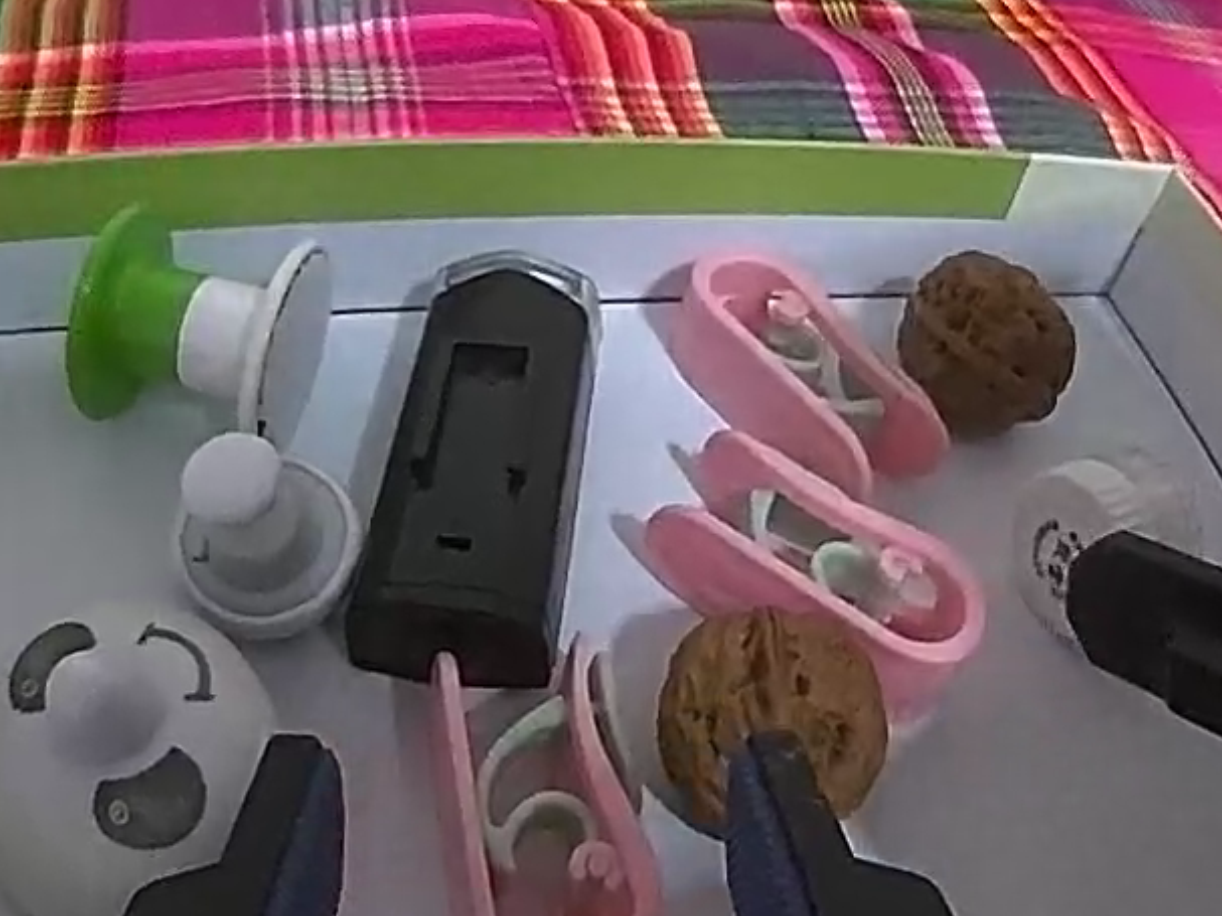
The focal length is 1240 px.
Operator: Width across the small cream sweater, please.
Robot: I don't see a small cream sweater.
Operator: Give a pixel on the black rectangular case, and its distance along the optical axis in metres.
Robot: [478, 476], 0.161 metres
